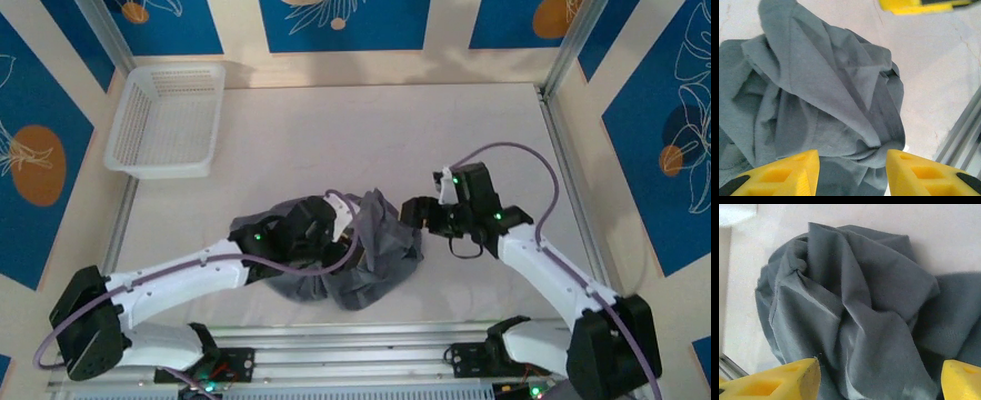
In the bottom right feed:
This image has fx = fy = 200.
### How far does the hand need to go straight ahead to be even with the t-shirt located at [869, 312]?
4.9 cm

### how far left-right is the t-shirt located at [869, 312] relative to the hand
left by 0.8 cm

